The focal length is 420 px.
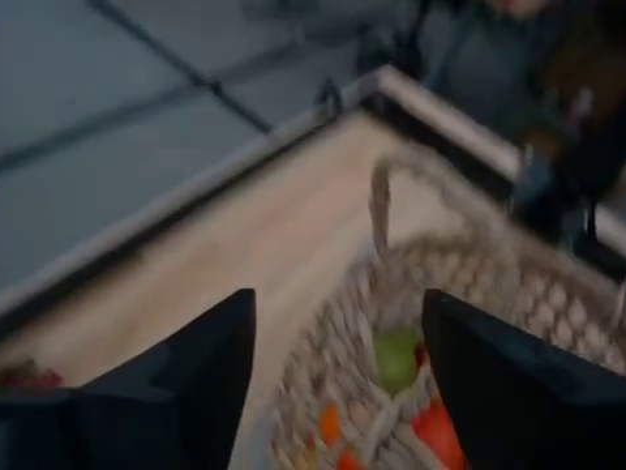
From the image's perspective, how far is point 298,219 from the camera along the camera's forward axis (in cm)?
55.4

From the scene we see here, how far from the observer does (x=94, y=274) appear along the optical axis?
16.55 inches

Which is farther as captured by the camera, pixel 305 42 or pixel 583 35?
pixel 305 42

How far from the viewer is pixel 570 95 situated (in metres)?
2.235

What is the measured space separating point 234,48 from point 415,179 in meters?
2.141

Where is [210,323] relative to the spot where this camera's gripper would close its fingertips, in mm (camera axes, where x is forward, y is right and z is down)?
(-26, -29, -3)

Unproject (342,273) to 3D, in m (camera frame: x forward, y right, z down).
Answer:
(0.522, 0.036, 0.048)

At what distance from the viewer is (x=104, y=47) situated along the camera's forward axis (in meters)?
2.115

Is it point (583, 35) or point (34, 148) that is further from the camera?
point (583, 35)

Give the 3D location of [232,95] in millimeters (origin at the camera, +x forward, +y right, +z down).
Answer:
(2182, -416, -718)

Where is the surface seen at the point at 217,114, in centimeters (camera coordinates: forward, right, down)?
(202.4, -46.1, -57.9)

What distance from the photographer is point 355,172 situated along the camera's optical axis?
65.0 centimetres

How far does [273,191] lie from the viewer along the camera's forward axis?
1.880 feet

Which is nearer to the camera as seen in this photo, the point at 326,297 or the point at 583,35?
the point at 326,297

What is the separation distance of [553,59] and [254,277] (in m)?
2.373

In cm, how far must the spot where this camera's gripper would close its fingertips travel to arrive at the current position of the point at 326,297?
38.9

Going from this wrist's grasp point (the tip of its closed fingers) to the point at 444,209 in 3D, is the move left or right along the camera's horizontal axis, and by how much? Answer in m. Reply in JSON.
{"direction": "right", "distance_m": 0.195}

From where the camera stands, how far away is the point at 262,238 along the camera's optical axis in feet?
1.701

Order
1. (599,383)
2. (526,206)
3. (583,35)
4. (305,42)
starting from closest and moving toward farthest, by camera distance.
(599,383)
(526,206)
(583,35)
(305,42)

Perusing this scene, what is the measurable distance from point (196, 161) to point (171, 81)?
23.44 inches

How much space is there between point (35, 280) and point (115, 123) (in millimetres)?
1597

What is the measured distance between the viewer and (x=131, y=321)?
1.335ft

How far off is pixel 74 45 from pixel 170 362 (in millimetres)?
2494

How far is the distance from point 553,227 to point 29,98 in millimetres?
1988

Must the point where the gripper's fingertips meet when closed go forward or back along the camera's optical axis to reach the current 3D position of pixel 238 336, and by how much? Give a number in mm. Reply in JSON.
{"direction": "back", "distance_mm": 26}

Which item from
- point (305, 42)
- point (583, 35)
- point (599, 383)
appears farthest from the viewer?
point (305, 42)

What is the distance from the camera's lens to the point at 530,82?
2.361 metres
